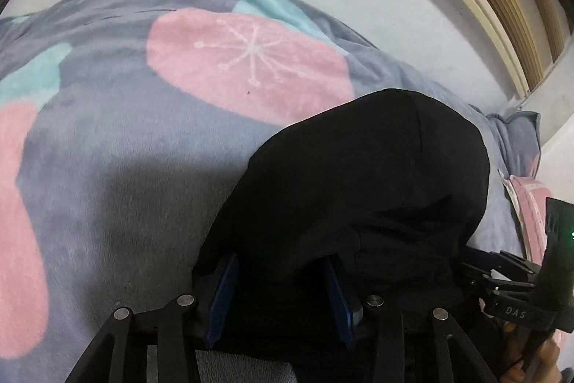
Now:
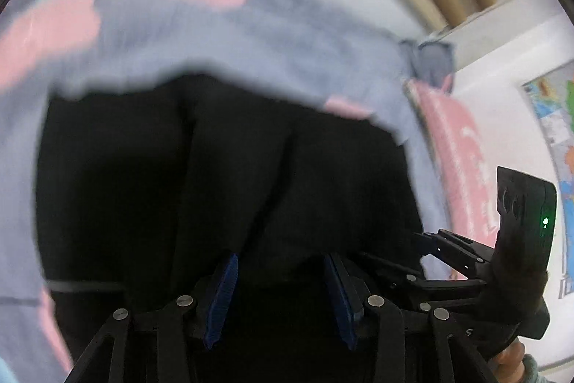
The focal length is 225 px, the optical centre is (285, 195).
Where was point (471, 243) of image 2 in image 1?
moved
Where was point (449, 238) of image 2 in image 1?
moved
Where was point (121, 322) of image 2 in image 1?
on the gripper
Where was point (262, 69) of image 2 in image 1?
hidden
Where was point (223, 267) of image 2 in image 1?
on the gripper
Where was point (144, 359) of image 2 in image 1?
on the gripper
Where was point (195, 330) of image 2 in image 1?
on the gripper
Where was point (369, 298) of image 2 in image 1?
on the gripper
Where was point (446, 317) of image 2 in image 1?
on the gripper
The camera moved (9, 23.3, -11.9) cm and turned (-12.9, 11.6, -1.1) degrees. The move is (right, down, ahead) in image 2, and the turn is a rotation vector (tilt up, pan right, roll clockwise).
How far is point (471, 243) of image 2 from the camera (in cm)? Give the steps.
Match in image 1: it moved, so can't triangulate
Estimated depth ≈ 13.1 cm
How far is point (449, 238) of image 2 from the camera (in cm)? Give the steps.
Match in image 1: it moved, so can't triangulate
Estimated depth ≈ 14.7 cm
